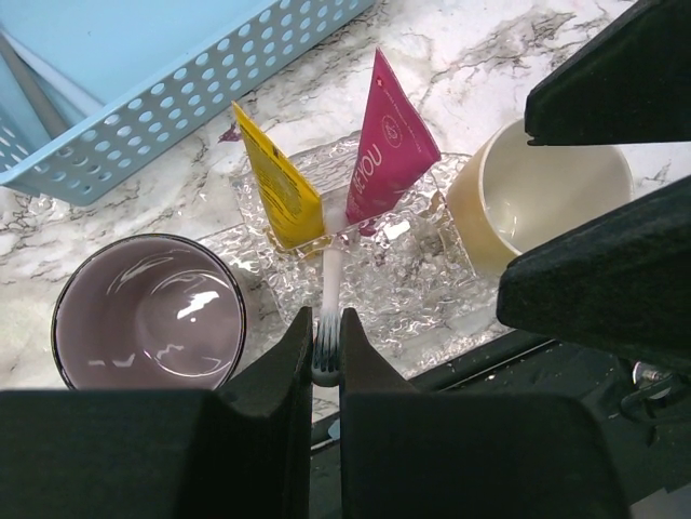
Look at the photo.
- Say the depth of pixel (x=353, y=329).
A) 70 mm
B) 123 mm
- B) 123 mm
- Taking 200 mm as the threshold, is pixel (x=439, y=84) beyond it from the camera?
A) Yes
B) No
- A) Yes
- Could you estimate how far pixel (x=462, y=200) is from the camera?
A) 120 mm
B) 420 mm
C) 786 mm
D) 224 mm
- D) 224 mm
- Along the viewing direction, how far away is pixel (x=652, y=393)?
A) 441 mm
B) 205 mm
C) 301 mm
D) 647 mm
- C) 301 mm
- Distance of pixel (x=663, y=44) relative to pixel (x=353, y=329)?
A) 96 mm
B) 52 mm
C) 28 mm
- A) 96 mm
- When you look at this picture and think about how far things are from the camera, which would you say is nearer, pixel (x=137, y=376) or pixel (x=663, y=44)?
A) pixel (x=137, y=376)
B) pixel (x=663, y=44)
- B) pixel (x=663, y=44)
